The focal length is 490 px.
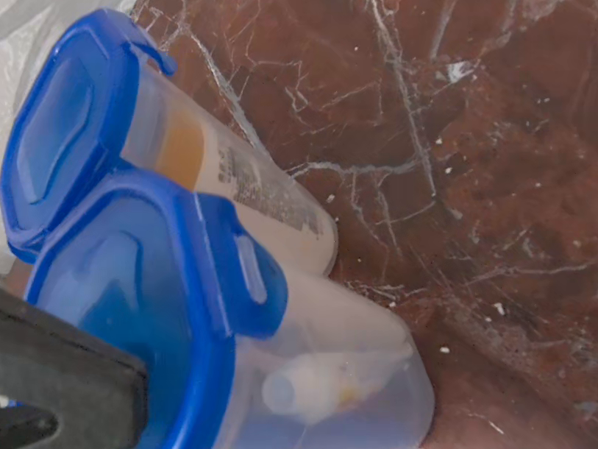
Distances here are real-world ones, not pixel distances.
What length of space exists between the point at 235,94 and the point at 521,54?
0.598 ft

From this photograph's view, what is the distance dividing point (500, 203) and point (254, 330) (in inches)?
6.18

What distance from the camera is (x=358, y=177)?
276 mm

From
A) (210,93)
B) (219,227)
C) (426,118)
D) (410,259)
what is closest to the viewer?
(219,227)

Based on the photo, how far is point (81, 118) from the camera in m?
0.17

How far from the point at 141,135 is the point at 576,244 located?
6.47 inches

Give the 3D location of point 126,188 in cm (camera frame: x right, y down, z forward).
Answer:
(-4.6, -0.9, 12.5)

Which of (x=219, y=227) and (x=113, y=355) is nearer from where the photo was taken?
(x=113, y=355)

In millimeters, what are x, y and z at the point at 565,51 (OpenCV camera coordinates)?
(105, -64, 238)

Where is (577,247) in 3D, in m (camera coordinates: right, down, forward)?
(0.100, 0.010, 0.208)

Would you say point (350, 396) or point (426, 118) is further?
point (426, 118)

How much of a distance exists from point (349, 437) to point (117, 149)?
4.48 inches

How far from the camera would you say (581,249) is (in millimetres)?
207

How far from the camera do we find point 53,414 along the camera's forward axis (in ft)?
0.28

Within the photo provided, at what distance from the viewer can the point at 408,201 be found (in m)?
0.26

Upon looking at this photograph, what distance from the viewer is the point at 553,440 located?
0.617ft

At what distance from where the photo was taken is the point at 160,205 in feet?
0.38

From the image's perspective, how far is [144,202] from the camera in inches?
4.73

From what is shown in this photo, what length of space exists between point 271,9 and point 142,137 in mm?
233

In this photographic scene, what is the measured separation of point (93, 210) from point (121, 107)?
0.136 feet

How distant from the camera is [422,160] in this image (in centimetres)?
25.8

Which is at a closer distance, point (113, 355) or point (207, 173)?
point (113, 355)

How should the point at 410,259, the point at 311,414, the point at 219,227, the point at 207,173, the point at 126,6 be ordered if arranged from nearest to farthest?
1. the point at 219,227
2. the point at 311,414
3. the point at 207,173
4. the point at 410,259
5. the point at 126,6
